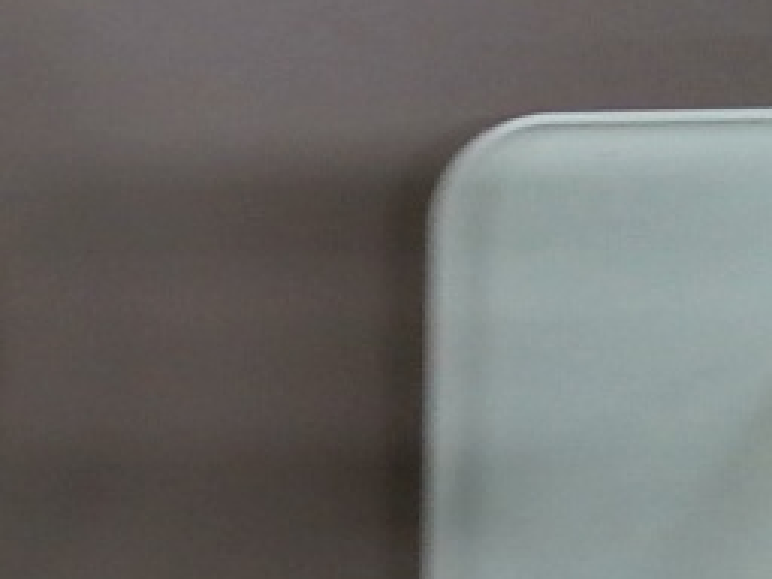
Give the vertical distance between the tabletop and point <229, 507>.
0.0 cm
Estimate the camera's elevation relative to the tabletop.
38.2 cm
